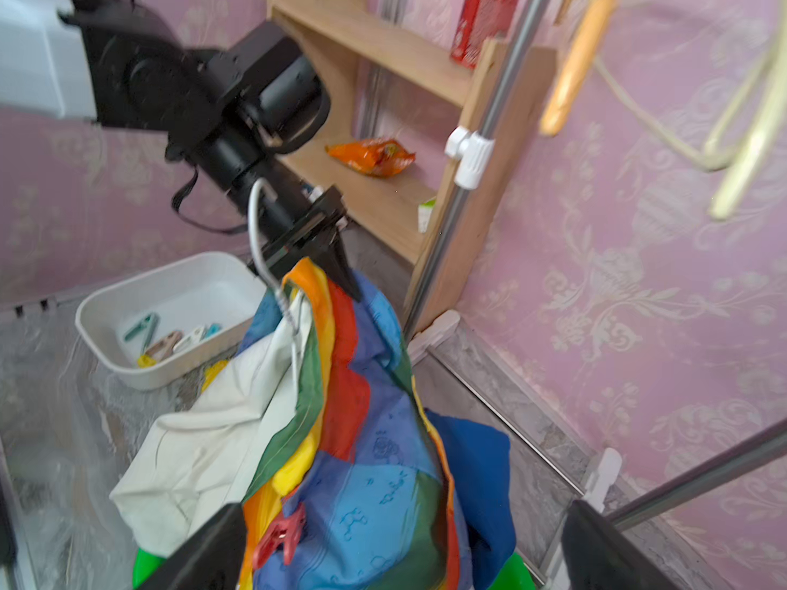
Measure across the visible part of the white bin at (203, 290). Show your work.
Real size: about 17.2 cm
Opposite edges: (150, 270), (202, 362)
Apparent size = sqrt((202 - 150)^2 + (362 - 270)^2) = 106 px
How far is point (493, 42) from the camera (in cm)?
37.1
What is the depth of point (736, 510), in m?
0.558
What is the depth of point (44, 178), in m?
0.531
